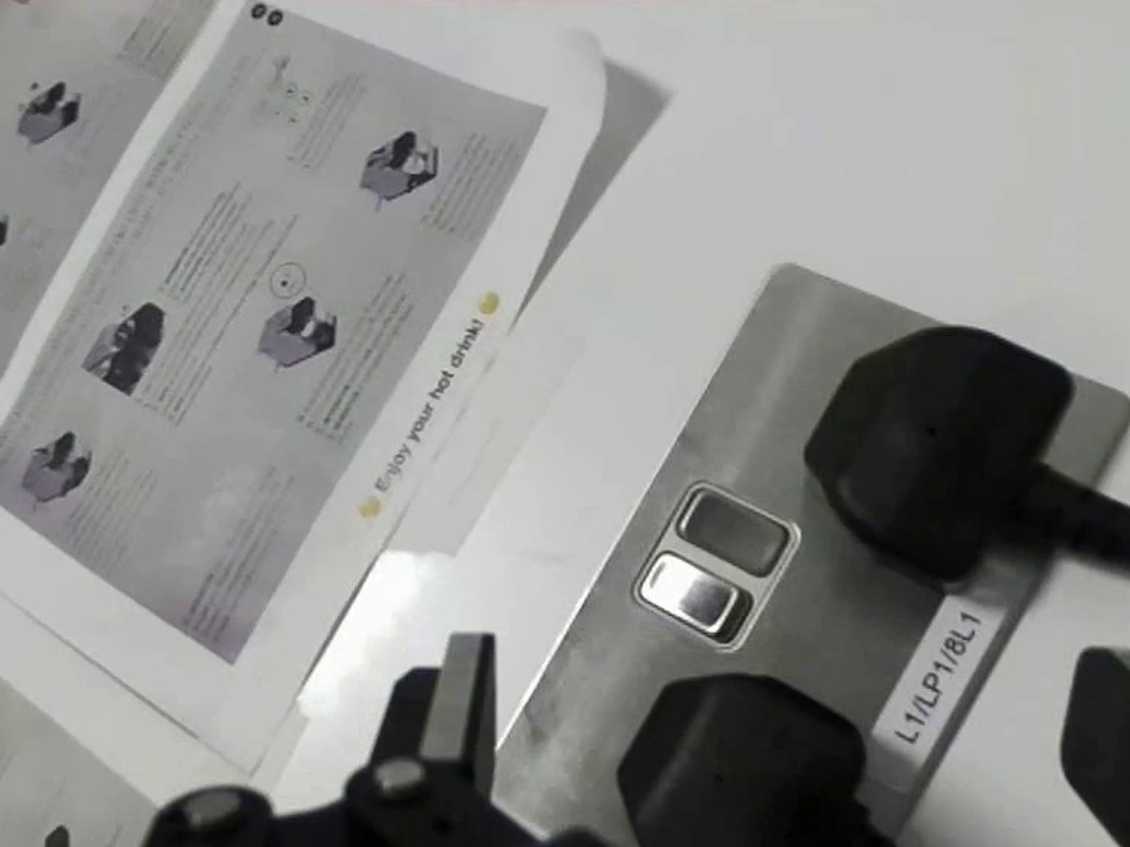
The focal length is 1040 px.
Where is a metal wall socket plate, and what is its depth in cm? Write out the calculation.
Pixel: (881, 643)
Endpoints: (631, 515), (966, 706)
Size in the image = √((966 - 631)² + (706 - 515)²) = 386 px
Actual size ≈ 8.6 cm
Distance = focal length · actual size / size in the image = 1040 · 8.6 / 386 = 23.2 cm
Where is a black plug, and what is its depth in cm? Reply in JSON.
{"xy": [739, 776], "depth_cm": 21.0}
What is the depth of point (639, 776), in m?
0.221
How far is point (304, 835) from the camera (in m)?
0.114
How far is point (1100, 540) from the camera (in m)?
0.207
